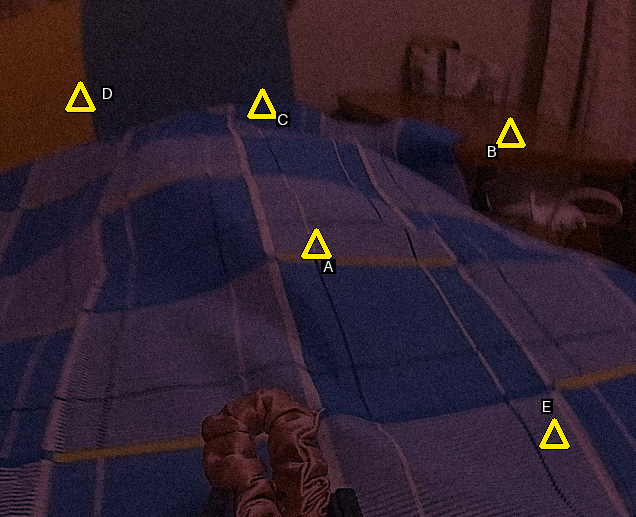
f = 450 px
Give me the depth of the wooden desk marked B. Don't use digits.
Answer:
eighty-nine centimetres
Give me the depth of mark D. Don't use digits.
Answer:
seventy-two centimetres
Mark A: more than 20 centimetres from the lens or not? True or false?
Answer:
true
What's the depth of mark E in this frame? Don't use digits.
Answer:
twenty-five centimetres
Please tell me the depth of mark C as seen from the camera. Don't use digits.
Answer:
eighty-four centimetres
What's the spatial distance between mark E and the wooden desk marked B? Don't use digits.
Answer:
eighty centimetres
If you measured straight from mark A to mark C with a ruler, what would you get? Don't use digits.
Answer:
fifty-four centimetres
